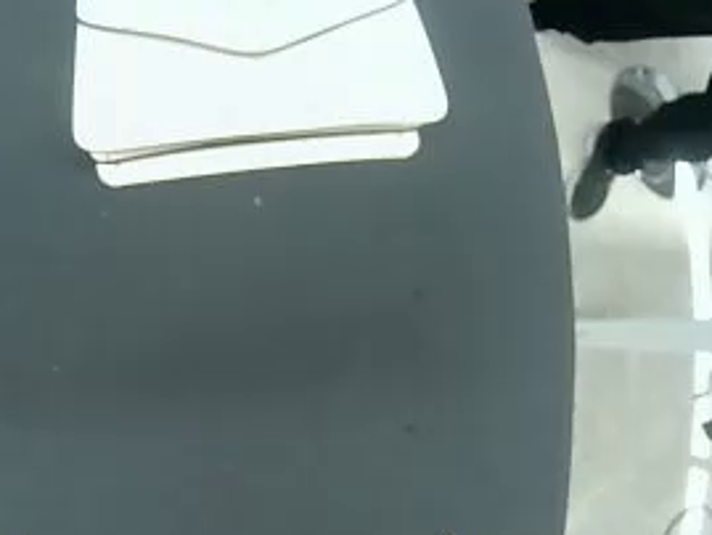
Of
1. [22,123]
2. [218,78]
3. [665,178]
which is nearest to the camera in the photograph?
[218,78]

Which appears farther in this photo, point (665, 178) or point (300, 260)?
point (665, 178)

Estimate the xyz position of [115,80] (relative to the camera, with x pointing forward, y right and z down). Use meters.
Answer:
(0.260, -0.119, -0.101)

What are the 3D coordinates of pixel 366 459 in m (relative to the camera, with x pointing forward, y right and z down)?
(0.327, 0.009, 0.115)

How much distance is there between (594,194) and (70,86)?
120.3 centimetres

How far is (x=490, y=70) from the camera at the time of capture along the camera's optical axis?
0.382 m

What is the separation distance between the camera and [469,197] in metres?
0.364

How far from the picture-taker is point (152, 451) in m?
0.300

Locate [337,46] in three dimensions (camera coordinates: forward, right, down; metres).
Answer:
(0.292, -0.006, -0.121)

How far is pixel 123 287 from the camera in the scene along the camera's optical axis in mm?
308

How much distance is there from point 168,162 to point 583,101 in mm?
1250

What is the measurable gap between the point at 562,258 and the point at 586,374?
3.076 ft

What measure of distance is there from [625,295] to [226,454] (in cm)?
120.9

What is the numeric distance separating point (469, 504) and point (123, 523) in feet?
0.727

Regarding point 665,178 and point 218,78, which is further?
point 665,178

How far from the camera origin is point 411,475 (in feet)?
1.091

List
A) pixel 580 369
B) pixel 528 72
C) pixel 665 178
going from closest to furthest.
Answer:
1. pixel 528 72
2. pixel 580 369
3. pixel 665 178

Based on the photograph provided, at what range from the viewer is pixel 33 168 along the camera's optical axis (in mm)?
304

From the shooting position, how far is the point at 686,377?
4.193ft

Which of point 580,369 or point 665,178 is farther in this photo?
point 665,178

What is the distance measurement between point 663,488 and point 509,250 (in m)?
1.259

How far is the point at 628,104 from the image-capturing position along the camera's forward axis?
1313mm

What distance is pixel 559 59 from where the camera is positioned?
4.241ft
